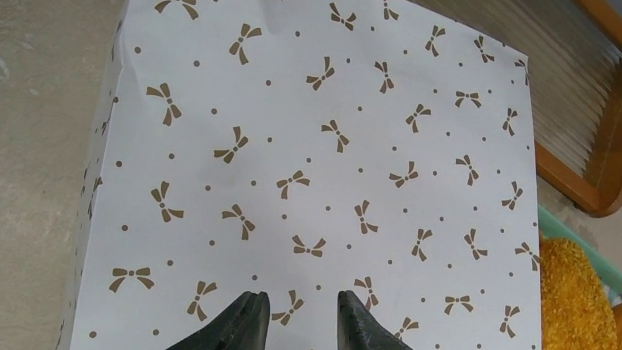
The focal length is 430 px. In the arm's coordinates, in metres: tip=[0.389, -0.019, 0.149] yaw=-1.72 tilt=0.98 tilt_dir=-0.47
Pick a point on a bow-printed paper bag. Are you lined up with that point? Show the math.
Bow-printed paper bag: pixel (311, 164)
Going straight down, the gripper lands at: (218, 280)
Offset right in the picture ≈ 0.032 m
Offset up in the picture ≈ 0.062 m
Picture right, in the arm's axes = (cos(yaw), sin(yaw)) = (cos(-1.72), sin(-1.72)) = (-0.149, -0.989)
Picture up, in the arm's axes = (-sin(yaw), cos(yaw)) = (0.989, -0.149)
Move = offset right × picture right + offset up × picture up = 0.032 × (-0.149, -0.989) + 0.062 × (0.989, -0.149) = (0.057, -0.041) m
Goal = tip + move = (0.389, -0.019) + (0.057, -0.041) = (0.446, -0.060) m
Length of the move = √(0.057² + (-0.041)²) = 0.070 m
Lined up (within 0.02 m)? 0.070 ≥ 0.02, so no
